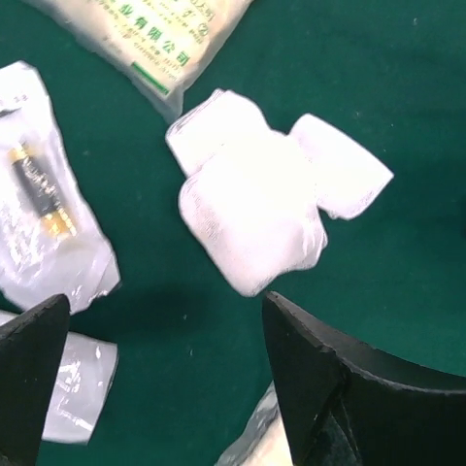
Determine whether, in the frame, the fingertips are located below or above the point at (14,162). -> below
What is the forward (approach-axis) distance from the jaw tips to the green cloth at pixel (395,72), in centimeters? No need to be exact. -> 12 centimeters
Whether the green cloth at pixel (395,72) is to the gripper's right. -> yes
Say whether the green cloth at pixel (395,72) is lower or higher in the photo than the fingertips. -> higher
